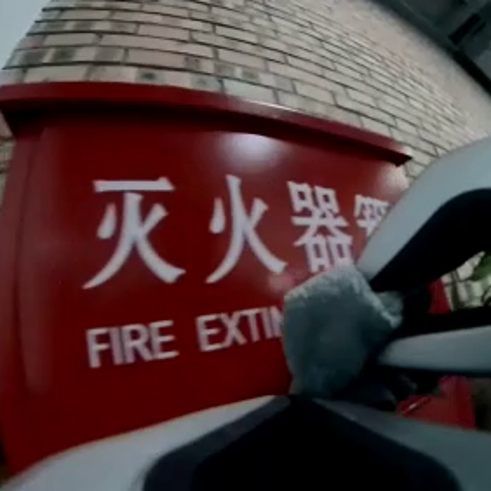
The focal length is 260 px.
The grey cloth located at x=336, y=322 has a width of 4 cm.
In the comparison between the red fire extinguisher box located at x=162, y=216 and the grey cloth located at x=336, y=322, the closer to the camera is the grey cloth.
